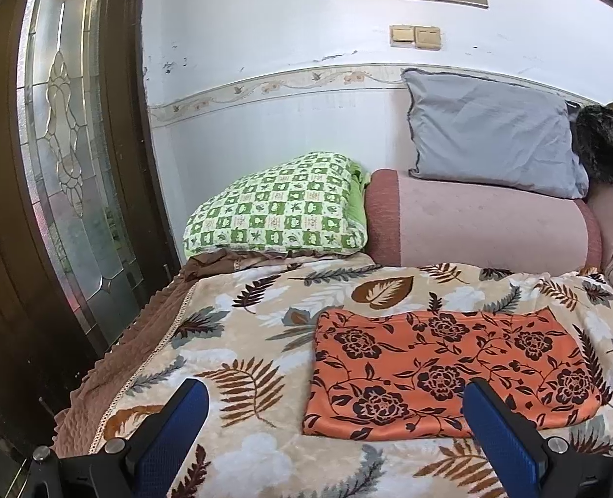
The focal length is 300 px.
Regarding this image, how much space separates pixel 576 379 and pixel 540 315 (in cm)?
19.6

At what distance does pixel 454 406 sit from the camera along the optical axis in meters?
0.341

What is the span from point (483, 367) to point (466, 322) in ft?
0.391

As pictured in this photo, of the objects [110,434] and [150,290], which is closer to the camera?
[110,434]

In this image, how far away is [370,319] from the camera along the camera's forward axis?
0.562 meters

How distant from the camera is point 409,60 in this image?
2.856 ft

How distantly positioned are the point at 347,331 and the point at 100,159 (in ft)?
3.406

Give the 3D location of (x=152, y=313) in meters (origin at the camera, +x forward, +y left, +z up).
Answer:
(0.668, 0.389, -0.145)

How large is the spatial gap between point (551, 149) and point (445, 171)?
1.336 ft

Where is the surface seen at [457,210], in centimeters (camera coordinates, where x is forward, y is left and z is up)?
(77.3, -42.2, 12.2)

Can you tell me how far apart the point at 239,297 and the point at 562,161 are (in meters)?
1.105

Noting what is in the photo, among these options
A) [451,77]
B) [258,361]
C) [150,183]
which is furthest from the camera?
[150,183]

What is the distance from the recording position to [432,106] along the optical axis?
81.9 cm

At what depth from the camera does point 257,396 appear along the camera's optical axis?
0.425 metres

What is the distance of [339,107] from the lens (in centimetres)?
100.3

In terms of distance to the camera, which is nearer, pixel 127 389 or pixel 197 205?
pixel 127 389

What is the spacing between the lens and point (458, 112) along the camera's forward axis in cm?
79.5

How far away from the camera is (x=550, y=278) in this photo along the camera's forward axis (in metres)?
0.652

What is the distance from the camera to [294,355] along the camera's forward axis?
0.508m

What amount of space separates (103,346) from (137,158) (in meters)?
0.744

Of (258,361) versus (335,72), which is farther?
(335,72)

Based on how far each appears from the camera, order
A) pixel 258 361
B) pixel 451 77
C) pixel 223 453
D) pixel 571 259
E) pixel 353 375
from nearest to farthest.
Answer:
pixel 223 453 < pixel 353 375 < pixel 258 361 < pixel 571 259 < pixel 451 77

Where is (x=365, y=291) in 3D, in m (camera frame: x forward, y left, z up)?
(0.688, -0.139, -0.097)
